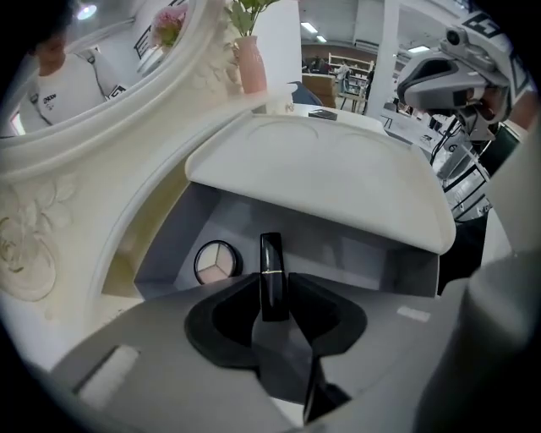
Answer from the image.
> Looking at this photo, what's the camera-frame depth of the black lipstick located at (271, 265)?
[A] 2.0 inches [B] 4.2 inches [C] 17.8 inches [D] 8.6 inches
B
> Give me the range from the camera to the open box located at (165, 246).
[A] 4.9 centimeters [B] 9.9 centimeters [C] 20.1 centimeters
B
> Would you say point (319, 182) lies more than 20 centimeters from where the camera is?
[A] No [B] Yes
A
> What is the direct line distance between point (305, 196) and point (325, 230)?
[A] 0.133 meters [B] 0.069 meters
B
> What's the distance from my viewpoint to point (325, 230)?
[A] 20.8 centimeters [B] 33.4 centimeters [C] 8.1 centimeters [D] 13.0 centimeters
D
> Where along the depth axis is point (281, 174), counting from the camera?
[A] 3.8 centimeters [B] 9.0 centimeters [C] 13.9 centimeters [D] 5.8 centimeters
B
